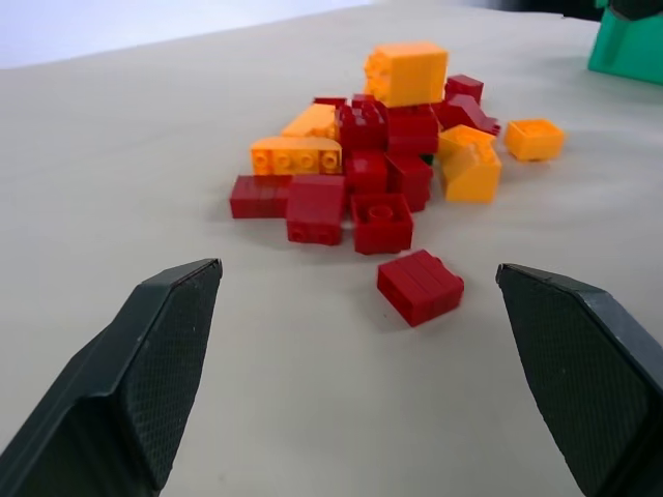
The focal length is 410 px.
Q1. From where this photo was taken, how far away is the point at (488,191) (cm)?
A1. 25.9 centimeters

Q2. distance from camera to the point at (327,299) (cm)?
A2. 20.0 centimeters

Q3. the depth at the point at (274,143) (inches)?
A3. 10.6 inches

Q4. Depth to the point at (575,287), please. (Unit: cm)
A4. 7.7 centimeters

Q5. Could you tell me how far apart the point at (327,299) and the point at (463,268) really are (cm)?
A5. 7.5 centimeters

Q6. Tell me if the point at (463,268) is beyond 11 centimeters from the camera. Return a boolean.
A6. True

